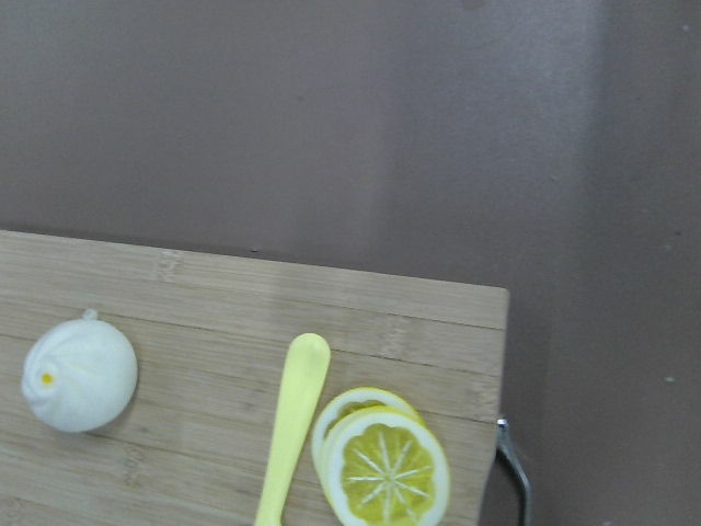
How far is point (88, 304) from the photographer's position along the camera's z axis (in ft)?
0.977

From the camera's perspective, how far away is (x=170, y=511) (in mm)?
269

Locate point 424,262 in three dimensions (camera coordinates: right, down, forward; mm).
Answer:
(40, 1, 276)

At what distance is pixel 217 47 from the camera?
323 millimetres

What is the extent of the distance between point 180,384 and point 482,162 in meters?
0.205

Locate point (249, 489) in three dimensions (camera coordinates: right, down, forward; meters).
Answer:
(-0.053, 0.118, 0.262)

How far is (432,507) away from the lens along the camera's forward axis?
0.227 metres

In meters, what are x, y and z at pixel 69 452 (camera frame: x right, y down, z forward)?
(-0.160, 0.108, 0.287)

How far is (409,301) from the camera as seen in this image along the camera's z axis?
258 mm

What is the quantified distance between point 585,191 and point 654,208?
34 millimetres

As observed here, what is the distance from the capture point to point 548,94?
27.4 centimetres

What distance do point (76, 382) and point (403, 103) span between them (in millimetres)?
230

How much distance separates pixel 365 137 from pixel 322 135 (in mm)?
26

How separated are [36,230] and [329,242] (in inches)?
7.88

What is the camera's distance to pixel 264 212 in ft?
0.986

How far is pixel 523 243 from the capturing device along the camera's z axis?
26.6 cm

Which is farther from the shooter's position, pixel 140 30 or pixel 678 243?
pixel 140 30

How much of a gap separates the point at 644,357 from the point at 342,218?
170 millimetres

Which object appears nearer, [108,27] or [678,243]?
[678,243]

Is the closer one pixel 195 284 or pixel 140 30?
pixel 195 284

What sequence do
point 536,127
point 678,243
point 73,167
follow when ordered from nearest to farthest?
point 678,243
point 536,127
point 73,167

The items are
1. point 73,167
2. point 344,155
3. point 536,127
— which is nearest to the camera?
point 536,127

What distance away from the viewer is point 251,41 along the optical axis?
31.8cm
